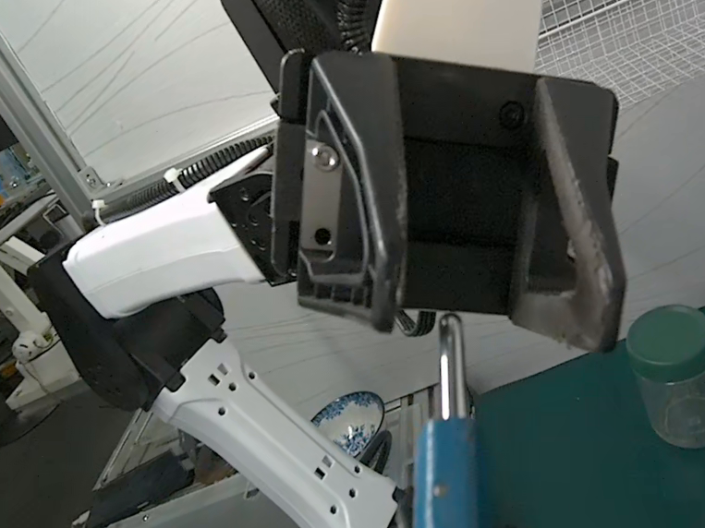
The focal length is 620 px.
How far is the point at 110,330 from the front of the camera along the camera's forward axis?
46.8 centimetres

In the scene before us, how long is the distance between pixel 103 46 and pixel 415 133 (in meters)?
0.617

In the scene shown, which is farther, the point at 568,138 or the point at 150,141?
the point at 150,141

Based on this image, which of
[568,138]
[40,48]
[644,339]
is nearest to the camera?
[568,138]

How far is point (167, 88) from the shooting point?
2.317 ft

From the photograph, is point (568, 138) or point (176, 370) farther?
point (176, 370)

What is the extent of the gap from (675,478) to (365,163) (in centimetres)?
58.3

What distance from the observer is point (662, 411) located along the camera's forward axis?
0.575 m

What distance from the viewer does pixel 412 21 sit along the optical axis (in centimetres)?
16.5

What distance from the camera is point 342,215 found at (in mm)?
166

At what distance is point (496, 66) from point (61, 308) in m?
0.378

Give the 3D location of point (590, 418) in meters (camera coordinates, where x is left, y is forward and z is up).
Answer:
(-0.271, 0.681, -0.161)

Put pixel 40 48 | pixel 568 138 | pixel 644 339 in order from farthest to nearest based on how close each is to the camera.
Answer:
pixel 40 48
pixel 644 339
pixel 568 138

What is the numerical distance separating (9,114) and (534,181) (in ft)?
2.327

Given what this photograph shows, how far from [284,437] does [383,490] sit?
0.298ft

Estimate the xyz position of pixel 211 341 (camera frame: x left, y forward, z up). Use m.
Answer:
(0.101, 0.506, -0.053)

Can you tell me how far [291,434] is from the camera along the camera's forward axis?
503 mm

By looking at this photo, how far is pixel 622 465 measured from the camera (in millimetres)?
614

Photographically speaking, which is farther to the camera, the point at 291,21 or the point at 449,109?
the point at 291,21

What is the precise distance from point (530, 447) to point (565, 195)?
62.1 centimetres

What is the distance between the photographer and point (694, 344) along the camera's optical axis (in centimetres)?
53.8

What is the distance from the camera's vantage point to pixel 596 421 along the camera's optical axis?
674 millimetres

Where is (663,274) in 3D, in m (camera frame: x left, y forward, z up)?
(-0.399, 0.746, -0.013)
